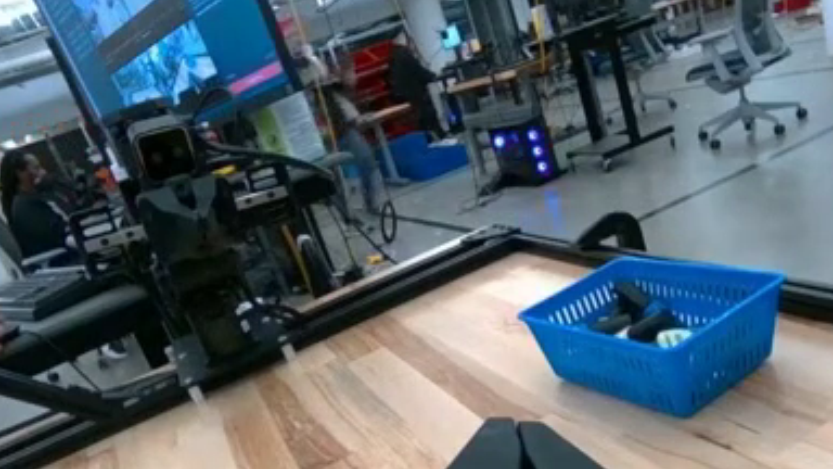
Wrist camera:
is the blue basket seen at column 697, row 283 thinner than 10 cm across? no
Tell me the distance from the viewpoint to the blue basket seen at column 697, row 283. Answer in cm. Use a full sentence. Along the camera's viewing axis, the blue basket seen at column 697, row 283 is 51.4 cm out.
